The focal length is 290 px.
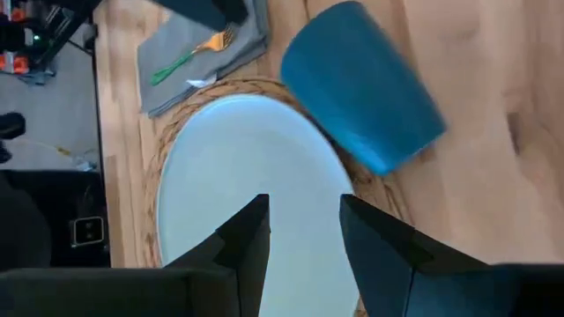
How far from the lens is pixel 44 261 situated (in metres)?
0.454

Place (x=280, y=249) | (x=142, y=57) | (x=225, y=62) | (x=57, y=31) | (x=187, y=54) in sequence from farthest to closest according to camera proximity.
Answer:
(x=57, y=31) → (x=142, y=57) → (x=187, y=54) → (x=225, y=62) → (x=280, y=249)

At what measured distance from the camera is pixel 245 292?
0.064 metres

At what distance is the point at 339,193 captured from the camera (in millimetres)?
227

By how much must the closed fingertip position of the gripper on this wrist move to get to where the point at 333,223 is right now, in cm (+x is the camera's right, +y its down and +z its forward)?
(3.4, 3.4, 12.7)

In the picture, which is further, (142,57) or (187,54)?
(142,57)

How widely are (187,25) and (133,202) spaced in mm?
286

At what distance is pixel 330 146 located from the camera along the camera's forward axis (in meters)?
0.224

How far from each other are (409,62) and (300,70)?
92 millimetres

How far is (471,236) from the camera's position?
194mm

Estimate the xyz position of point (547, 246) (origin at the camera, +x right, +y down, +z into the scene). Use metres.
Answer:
(0.162, 0.053, 0.171)

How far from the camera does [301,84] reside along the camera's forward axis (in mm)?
194

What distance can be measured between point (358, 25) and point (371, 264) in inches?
5.97

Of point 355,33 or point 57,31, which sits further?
point 57,31

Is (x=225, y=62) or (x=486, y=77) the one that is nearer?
(x=486, y=77)

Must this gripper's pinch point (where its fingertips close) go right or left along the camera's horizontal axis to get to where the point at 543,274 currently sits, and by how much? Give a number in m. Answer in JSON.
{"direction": "right", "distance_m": 0.022}

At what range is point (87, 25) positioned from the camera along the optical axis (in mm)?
573

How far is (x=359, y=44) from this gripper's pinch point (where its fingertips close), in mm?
117

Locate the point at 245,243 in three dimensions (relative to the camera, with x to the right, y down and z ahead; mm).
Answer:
(-8, 20, 67)

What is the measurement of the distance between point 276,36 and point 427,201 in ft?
0.694

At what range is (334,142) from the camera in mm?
244

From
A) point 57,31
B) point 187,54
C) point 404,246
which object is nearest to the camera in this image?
point 404,246

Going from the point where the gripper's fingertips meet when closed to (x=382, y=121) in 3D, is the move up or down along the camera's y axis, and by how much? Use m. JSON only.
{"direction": "up", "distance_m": 0.041}

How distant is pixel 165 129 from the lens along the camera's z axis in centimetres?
39.4

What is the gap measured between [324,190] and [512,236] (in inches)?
5.06

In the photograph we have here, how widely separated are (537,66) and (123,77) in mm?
535

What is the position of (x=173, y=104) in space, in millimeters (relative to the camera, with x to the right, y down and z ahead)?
(-145, -75, 391)
